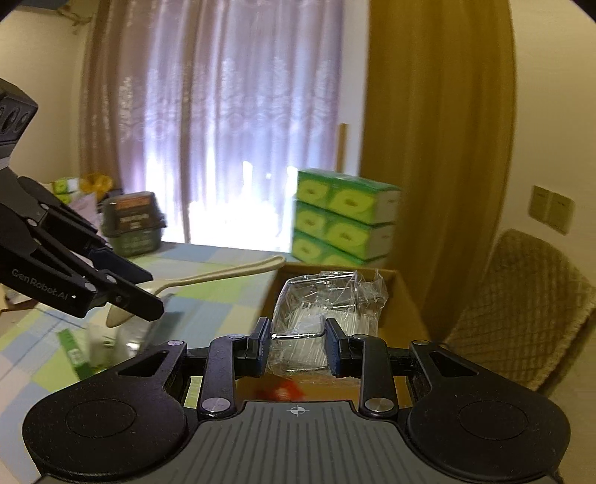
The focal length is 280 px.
**Compared with panning left, does panning the camera right carry less or more chance of the cardboard box at (x=400, y=323) blocking the middle of the view? Answer in JSON.**
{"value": "more"}

**For someone being photographed and looking back at this camera, is the cardboard box at (x=400, y=323) on their right or left? Answer in JSON.**
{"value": "left"}

